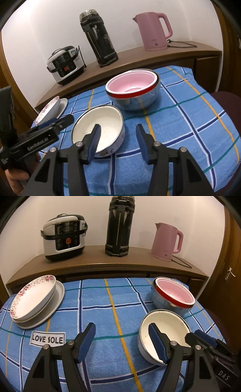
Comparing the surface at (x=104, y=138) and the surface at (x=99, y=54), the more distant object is the surface at (x=99, y=54).
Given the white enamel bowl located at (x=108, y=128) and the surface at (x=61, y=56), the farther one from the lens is the surface at (x=61, y=56).
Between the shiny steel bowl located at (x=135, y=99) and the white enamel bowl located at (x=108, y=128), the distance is 7.6 cm.
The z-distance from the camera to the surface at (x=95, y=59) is 69.8 cm.
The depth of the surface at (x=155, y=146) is 7.0 cm.
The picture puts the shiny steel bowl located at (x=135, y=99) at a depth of 16.1 cm.
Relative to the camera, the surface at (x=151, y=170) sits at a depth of 10.6 cm.
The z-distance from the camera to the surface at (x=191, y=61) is 32.6 cm.
